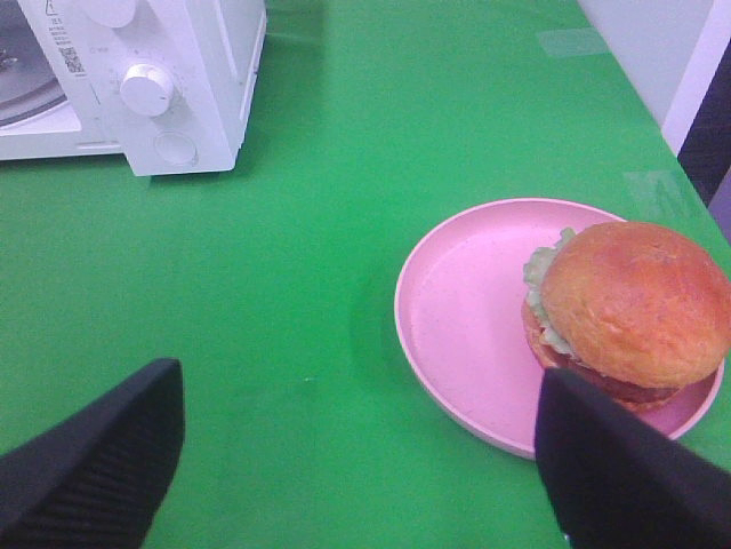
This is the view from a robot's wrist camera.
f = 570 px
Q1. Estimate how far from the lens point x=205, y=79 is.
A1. 0.442 metres

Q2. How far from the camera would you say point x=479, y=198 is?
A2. 0.489 metres

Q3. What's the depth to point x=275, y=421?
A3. 0.370 metres

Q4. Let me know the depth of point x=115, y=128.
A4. 0.471 metres

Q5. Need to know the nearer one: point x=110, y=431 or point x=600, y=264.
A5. point x=110, y=431

